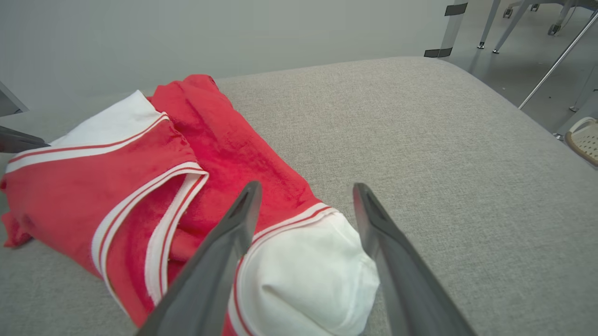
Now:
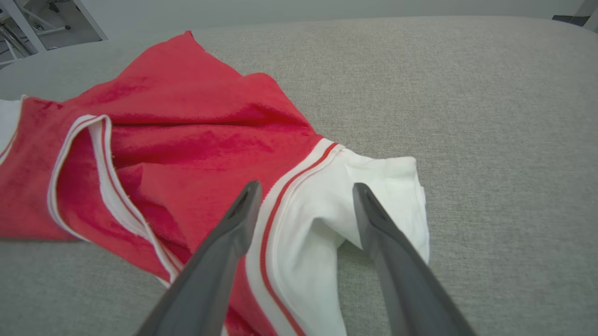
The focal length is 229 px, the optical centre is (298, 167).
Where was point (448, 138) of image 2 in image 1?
[317, 167]
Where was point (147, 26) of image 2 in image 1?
[70, 92]
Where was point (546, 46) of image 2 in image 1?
[402, 80]
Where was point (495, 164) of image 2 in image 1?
[352, 182]
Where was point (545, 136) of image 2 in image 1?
[392, 152]
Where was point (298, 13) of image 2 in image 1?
[218, 69]
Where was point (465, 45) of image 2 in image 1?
[339, 88]
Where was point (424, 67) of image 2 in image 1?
[305, 110]
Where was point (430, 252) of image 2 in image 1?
[297, 266]
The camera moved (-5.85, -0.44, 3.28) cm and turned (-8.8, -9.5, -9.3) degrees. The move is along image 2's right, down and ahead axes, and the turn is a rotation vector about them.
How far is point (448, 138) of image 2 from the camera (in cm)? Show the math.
Same point in image 1: (317, 167)
Lens distortion: small
With the camera's turn undone = (317, 167) rotated by (8.8, 9.5, 9.3) degrees = (359, 138)
Shift in x = 359 - 448 = -89 px
Pixels from centre = 359 - 298 = 61 px
Depth = (focal length * move right - pixels from centre * move ahead) / shift = (229 * (-5.85) - 61 * 3.28) / (-89) = (-1339.65 - 200.08) / (-89) = -1539.73 / (-89) = 17.3 cm
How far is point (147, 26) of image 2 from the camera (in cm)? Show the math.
Same point in image 1: (70, 92)
Lens distortion: too large to triangulate
Estimated depth: about 63.1 cm
